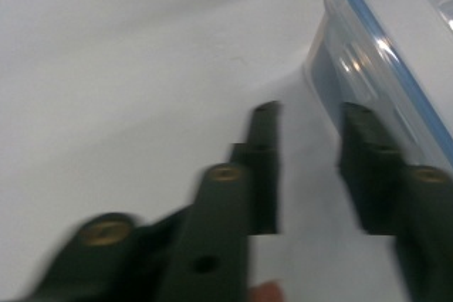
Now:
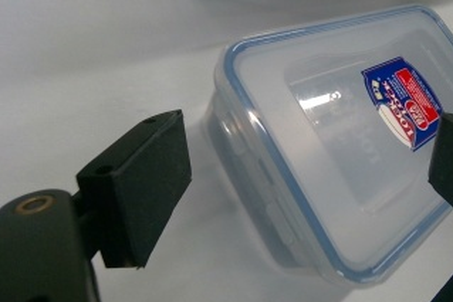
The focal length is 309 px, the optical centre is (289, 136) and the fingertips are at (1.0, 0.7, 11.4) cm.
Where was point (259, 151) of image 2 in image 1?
[393, 94]
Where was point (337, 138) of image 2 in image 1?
out of view
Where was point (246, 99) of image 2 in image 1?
[373, 24]
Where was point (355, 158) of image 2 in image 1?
out of view
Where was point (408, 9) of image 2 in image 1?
out of view
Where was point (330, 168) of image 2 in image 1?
out of view
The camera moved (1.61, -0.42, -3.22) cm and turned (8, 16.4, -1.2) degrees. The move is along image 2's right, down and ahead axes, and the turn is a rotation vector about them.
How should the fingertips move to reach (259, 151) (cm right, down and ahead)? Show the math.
Same point in image 1: (393, 94)
Lens distortion: small
Corrected for the turn = (393, 94) rotated by (-8, -16.4, 1.2) degrees = (301, 140)
Parallax in x = 301 - 259 = 42 px
Pixels from centre = 301 - 289 = 12 px
Depth = (focal length * move right - pixels from centre * move ahead) / parallax = (309 * 1.61 - 12 * (-3.22)) / 42 = (497.49 - (-38.64)) / 42 = 536.13 / 42 = 12.8 cm
Right of the camera = (x - centre x) * depth / focal length = (259 - 289) * 12.8 / 309 = -1.2 cm
Down from the camera = (y - centre y) * depth / focal length = (151 - 136) * 12.8 / 309 = 0.6 cm
From the fingertips = (right, down, depth) - fingertips = (-1.2, 0.6, 12.8) - (1.0, 0.7, 11.4) = (-2.2, -0.1, 1.4) cm
Between the fingers? maybe
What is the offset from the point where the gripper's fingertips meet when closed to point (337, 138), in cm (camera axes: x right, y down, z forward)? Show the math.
Same point in image 1: out of view, so can't triangulate
Estimated depth ≈ 14.1 cm
Right of the camera = (x - centre x) * depth / focal length = (337 - 289) * 14.1 / 309 = 2.2 cm
Down from the camera = (y - centre y) * depth / focal length = (138 - 136) * 14.1 / 309 = 0.1 cm
From the fingertips = (right, down, depth) - fingertips = (2.2, 0.1, 14.1) - (1.0, 0.7, 11.4) = (1.2, -0.6, 2.7) cm
Between the fingers? no
